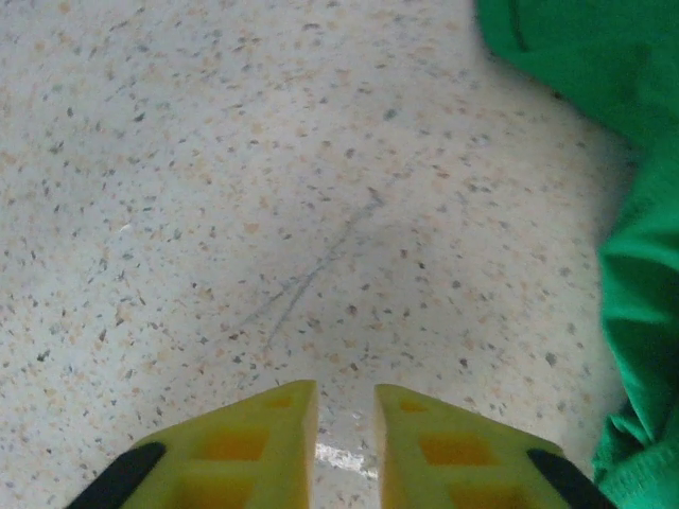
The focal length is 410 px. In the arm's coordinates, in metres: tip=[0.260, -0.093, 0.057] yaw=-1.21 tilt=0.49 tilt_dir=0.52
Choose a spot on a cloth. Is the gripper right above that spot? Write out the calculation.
Cloth: pixel (607, 53)
Spot straight below the gripper: (357, 355)
Gap right in the picture: about 0.079 m
Gap up in the picture: about 0.097 m
Picture right, in the arm's axes = (cos(yaw), sin(yaw)) = (cos(-1.21), sin(-1.21)) = (0.353, -0.936)
Picture up, in the arm's axes = (-sin(yaw), cos(yaw)) = (0.936, 0.353)
Move = gap right * picture right + gap up * picture up = 0.079 * (0.353, -0.936) + 0.097 * (0.936, 0.353) = (0.119, -0.040) m
Target = tip + move = (0.260, -0.093) + (0.119, -0.040) = (0.379, -0.133) m
Length of the move = sqrt(0.119^2 + (-0.040)^2) = 0.126 m
Lined up (within 0.02 m)? 0.126 >= 0.02, so no
